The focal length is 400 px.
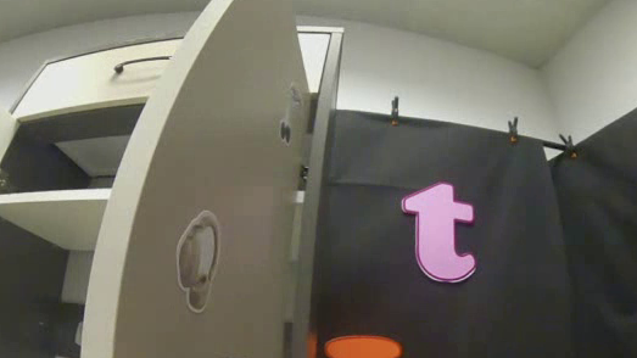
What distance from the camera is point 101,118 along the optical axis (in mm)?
527

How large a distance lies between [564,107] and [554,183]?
989 millimetres

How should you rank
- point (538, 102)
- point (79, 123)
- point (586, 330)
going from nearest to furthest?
1. point (79, 123)
2. point (586, 330)
3. point (538, 102)

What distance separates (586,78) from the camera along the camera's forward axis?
161.5cm

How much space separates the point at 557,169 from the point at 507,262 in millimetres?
456

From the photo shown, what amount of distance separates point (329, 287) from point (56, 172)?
638mm

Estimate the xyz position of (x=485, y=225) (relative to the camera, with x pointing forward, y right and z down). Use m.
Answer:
(0.921, 0.423, 0.121)

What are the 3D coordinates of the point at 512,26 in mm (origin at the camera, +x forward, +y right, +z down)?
(1940, 1043, -1105)

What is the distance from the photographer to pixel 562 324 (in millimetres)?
751

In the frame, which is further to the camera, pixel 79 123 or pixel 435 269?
pixel 435 269

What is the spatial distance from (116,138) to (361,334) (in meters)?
0.651

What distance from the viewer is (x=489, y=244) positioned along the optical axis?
887mm

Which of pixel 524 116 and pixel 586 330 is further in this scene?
pixel 524 116

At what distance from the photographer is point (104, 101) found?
49.7 cm

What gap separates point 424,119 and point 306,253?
0.897 meters

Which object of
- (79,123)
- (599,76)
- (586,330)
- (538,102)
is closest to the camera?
(79,123)

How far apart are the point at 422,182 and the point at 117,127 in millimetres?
734

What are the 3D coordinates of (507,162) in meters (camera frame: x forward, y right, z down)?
(1.055, 0.544, -0.081)

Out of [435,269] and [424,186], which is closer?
[435,269]

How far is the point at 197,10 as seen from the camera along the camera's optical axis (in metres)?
2.044

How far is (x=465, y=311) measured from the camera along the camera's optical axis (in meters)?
0.785

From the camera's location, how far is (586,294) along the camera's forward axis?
762 mm

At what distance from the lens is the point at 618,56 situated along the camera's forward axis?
1.401 metres
